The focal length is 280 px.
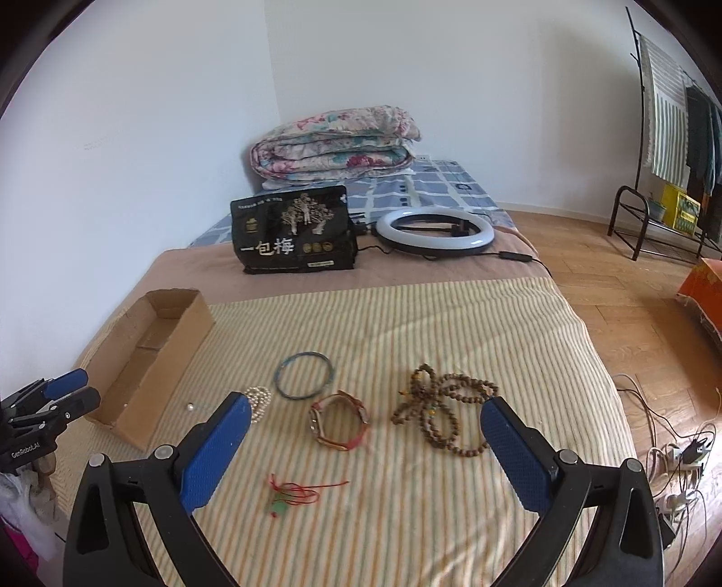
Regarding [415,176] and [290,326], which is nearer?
[290,326]

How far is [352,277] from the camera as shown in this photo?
0.47m

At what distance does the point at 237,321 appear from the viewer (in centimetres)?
41.1

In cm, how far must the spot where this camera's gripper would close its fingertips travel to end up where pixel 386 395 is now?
16.7

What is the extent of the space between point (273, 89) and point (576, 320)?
5.864ft

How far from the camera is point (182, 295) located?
0.39 meters

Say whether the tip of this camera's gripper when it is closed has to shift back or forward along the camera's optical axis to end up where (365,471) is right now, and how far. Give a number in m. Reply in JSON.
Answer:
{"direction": "forward", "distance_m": 0.097}

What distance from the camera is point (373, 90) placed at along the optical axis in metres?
1.17

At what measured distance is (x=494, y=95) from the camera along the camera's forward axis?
107.0cm

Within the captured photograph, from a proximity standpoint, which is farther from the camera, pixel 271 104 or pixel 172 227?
pixel 271 104

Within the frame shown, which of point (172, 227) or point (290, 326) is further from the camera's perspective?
point (172, 227)

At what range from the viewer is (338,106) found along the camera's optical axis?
4.124 feet

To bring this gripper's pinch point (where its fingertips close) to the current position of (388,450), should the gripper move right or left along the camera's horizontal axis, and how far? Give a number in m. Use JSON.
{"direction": "right", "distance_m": 0.023}

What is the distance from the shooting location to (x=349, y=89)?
1182 mm

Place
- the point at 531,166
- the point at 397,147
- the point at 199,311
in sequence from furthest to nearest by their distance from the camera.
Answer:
the point at 531,166 > the point at 397,147 > the point at 199,311

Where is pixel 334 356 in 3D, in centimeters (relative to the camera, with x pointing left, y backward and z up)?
(3.5, -33.6, -5.3)

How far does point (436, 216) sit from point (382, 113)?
25.12 inches

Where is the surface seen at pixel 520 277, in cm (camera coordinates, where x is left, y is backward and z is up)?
(-27.2, -42.2, 6.2)

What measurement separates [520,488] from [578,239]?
169.7 centimetres

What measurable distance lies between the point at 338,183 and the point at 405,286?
2.761ft

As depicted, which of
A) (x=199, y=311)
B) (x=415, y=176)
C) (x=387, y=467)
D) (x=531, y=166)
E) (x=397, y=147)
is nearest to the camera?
(x=387, y=467)

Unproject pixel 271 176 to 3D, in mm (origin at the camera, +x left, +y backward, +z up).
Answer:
(416, -1104, 624)

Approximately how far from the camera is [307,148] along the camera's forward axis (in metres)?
1.03

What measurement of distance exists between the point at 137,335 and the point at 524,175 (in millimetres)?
1933

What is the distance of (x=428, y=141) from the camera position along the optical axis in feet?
4.41

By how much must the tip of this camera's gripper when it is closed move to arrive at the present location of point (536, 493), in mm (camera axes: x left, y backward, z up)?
(-49, 73, -16)

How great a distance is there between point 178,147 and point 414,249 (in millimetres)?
865
